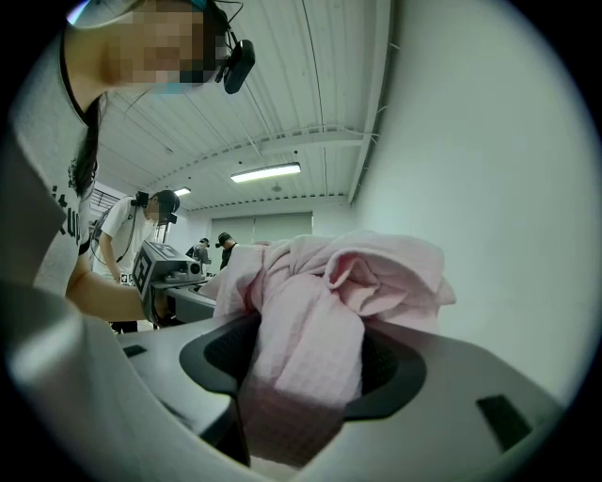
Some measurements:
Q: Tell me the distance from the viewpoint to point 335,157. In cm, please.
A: Roughly 234.5 cm.
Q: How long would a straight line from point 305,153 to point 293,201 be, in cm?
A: roughly 182.2 cm
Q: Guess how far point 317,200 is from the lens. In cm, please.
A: It's roughly 389.4 cm from the lens.
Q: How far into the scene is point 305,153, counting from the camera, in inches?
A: Roughly 89.3 in.
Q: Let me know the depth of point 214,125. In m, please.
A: 1.548 m or so.
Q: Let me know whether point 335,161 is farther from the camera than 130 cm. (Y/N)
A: Y
